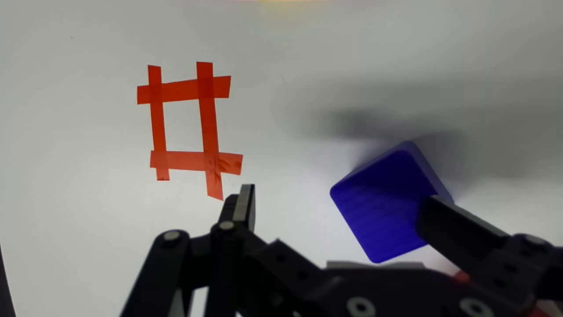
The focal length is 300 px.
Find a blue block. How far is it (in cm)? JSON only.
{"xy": [378, 207], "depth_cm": 16.4}
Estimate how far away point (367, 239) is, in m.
0.169
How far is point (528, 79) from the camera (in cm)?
16.3
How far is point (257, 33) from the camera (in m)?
0.236
